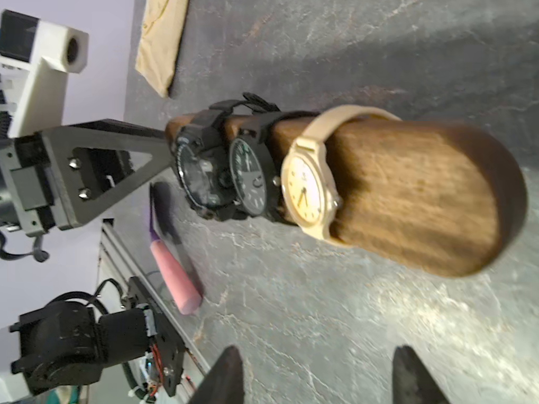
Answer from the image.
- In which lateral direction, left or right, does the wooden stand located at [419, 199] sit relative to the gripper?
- I'd say right.
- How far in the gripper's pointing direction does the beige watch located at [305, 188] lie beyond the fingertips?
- 0.06 m or so.
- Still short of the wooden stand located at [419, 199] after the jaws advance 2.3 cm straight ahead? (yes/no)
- Yes
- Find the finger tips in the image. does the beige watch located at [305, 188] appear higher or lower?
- In the image, the beige watch located at [305, 188] appears higher than the finger tips.
